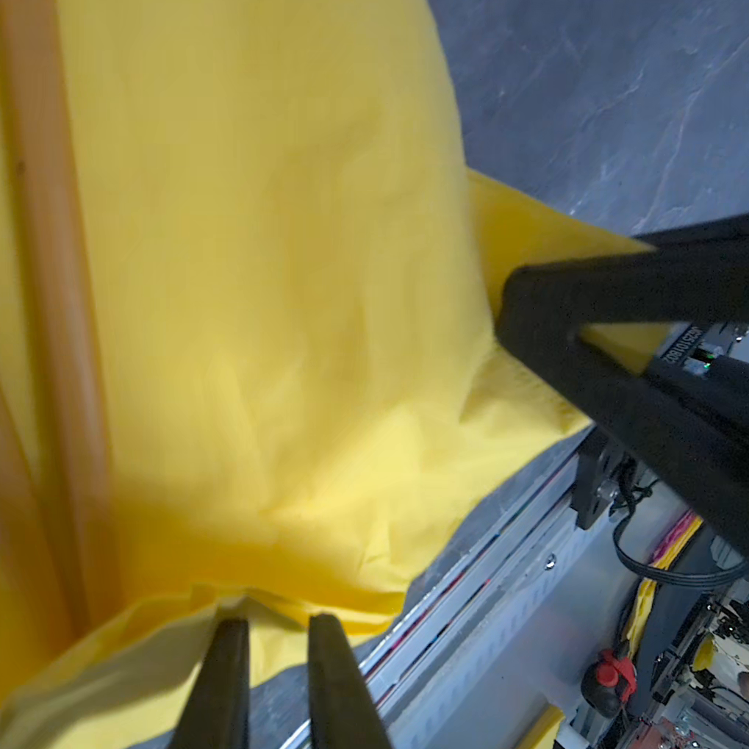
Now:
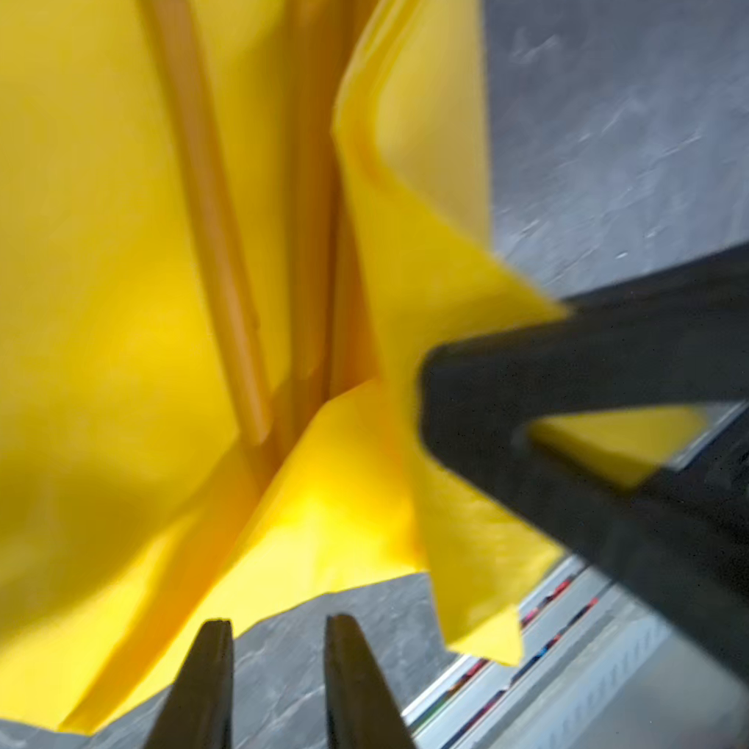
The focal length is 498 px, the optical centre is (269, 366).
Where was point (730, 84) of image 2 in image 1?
[677, 21]
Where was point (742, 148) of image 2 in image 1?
[679, 100]
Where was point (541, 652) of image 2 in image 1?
[432, 642]
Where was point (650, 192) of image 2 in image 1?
[576, 161]
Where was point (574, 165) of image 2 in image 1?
[487, 134]
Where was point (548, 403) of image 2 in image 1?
moved
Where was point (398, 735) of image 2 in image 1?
on the gripper
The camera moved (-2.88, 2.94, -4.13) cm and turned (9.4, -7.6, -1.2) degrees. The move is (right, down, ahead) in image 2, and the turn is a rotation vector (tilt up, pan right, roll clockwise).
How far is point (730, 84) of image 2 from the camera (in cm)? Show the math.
Match in image 1: (677, 21)
Lens distortion: small, but non-square pixels can throw off triangulation
Estimated depth ≈ 19.4 cm
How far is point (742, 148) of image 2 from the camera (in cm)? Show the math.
Match in image 1: (679, 100)
Lens distortion: small, but non-square pixels can throw off triangulation
Estimated depth ≈ 21.1 cm
